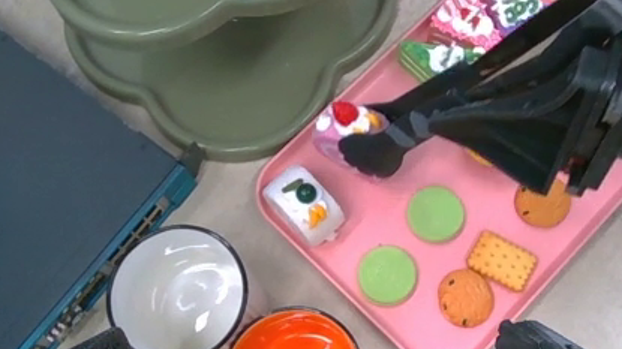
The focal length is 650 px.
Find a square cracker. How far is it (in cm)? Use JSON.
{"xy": [504, 262], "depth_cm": 48.7}
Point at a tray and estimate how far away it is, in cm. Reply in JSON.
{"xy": [442, 348], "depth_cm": 47.9}
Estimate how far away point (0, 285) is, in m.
0.46
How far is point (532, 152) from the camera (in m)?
0.35
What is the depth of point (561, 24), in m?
0.31
